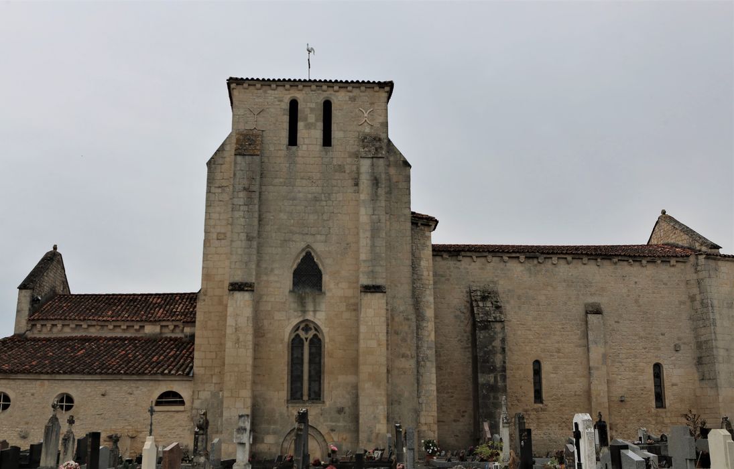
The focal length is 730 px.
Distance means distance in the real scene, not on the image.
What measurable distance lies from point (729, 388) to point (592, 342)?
5501mm

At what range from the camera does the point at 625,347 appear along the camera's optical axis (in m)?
29.3

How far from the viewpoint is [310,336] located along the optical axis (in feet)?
80.6

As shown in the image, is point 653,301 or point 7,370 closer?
point 7,370

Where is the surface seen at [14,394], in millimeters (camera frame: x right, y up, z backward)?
(-11540, -5233, -23844)

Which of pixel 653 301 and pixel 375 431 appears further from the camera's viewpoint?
pixel 653 301

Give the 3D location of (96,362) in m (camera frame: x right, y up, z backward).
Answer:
(-9.14, -4.31, -24.59)

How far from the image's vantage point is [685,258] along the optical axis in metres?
29.9

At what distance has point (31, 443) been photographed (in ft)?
76.8

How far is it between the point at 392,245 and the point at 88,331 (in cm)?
1180

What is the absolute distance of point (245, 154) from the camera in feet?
82.7

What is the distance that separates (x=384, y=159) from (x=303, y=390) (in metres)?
8.39

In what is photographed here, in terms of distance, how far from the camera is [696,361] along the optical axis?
29.2 m

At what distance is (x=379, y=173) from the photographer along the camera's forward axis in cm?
2541

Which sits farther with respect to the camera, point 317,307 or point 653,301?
point 653,301

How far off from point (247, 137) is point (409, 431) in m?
11.8

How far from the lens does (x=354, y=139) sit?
26312 mm

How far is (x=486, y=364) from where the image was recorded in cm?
2700

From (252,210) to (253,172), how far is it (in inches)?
54.0

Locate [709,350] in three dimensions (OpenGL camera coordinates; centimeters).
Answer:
(1350, -456, -2872)

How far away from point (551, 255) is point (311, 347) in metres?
11.1
